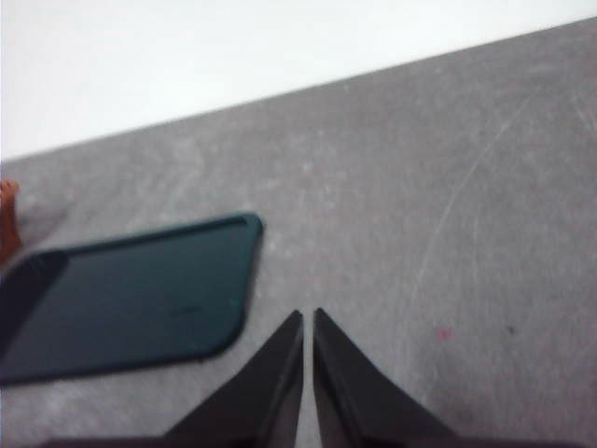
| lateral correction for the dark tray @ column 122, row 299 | Left |
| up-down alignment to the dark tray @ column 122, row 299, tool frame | Down: 11.6 centimeters |
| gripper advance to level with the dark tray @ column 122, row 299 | 20.3 centimeters |
